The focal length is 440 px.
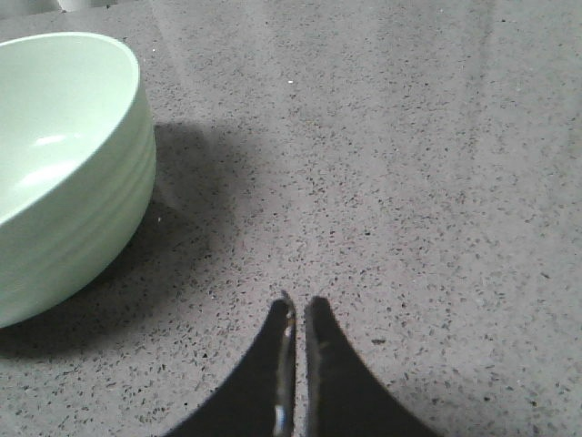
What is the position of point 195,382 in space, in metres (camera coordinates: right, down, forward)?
(-0.046, 0.081, 0.210)

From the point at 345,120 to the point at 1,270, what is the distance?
0.772ft

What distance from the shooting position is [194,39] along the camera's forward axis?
47.5 cm

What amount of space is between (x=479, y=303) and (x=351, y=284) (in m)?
0.062

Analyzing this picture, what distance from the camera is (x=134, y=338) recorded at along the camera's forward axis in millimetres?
232

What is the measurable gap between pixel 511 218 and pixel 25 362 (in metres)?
0.269

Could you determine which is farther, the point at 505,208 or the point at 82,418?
the point at 505,208

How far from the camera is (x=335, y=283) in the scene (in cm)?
23.5

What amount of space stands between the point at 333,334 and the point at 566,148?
0.817 feet

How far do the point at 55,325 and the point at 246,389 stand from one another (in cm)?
21.5

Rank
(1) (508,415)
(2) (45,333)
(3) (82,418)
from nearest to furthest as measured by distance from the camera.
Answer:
(1) (508,415) < (3) (82,418) < (2) (45,333)

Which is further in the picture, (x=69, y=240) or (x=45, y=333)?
(x=45, y=333)

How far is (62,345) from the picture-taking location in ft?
0.778

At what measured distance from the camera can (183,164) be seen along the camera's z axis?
328 millimetres

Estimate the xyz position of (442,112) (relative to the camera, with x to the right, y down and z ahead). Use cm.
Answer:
(10.5, -6.9, 31.9)

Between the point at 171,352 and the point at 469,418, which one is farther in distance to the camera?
the point at 171,352

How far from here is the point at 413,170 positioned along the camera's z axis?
283 millimetres

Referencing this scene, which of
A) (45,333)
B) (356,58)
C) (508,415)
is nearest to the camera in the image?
(508,415)

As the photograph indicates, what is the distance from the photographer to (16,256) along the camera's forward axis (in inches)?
7.01

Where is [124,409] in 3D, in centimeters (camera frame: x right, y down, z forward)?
(-7.9, 9.2, 20.7)

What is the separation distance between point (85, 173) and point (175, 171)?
0.140 metres

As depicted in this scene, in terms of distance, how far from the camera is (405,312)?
217 millimetres

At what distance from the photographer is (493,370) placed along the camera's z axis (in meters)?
0.192
